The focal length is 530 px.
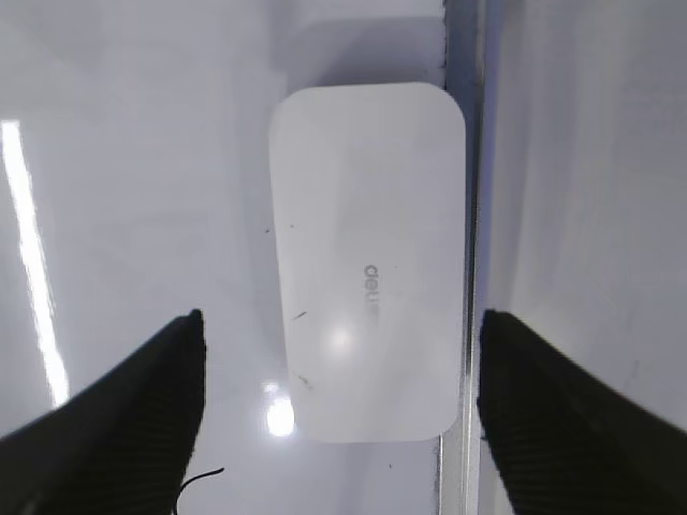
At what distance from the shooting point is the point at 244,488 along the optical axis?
9.33 inches

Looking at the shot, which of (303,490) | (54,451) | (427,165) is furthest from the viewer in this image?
(303,490)

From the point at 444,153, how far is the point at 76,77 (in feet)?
0.422

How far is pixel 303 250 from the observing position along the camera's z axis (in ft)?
0.547

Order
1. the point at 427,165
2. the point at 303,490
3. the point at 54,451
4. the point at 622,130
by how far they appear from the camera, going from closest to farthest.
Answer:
1. the point at 54,451
2. the point at 427,165
3. the point at 622,130
4. the point at 303,490

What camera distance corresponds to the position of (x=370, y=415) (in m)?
0.186

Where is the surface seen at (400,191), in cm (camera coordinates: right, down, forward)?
(1.7, -1.4, 16.1)

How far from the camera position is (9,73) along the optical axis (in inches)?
7.17

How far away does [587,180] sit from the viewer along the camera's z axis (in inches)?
7.75

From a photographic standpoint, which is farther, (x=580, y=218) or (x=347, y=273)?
(x=580, y=218)

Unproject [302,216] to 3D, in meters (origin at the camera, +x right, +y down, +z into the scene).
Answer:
(-0.014, -0.007, 0.164)

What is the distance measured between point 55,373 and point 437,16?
0.203 meters

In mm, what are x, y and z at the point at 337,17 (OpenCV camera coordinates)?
(-3, -74, 177)

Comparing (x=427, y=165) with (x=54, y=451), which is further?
(x=427, y=165)

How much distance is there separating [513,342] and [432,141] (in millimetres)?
76

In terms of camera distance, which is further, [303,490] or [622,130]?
[303,490]

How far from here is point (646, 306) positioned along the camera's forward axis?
21.4 centimetres

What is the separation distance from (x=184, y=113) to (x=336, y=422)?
4.81 inches

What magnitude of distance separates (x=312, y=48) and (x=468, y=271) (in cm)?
10.2

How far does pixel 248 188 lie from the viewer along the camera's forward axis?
0.641 feet

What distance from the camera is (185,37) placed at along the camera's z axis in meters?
0.179

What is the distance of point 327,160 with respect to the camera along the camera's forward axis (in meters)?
0.159

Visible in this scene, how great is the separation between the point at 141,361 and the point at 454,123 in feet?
0.356
